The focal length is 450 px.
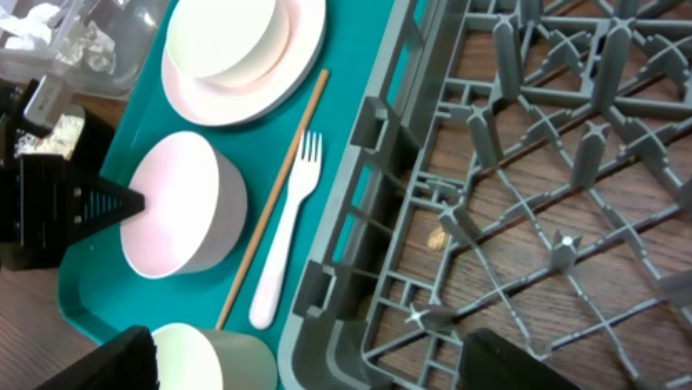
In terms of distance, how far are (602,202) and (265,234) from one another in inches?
9.28

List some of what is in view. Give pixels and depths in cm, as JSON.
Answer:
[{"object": "cup", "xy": [209, 375], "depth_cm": 26.1}]

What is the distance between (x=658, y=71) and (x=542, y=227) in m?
0.112

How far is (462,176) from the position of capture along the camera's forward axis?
0.318 m

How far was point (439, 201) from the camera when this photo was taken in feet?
1.017

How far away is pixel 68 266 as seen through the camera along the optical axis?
1.435 ft

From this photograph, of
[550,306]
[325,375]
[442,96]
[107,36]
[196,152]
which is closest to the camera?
[325,375]

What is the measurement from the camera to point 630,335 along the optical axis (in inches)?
10.27

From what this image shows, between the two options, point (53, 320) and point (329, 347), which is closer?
point (329, 347)

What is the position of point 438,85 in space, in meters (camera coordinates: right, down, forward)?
(0.063, -0.076, 0.313)

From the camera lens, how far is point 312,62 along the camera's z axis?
376 mm

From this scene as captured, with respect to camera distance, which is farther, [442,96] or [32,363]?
[32,363]

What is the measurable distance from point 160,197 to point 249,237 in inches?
3.37

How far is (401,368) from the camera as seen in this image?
0.981 feet

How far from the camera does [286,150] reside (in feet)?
1.245

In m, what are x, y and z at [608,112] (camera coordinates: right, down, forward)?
(0.157, -0.050, 0.282)

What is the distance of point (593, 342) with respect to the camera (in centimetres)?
26.6

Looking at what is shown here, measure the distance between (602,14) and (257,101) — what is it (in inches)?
10.47
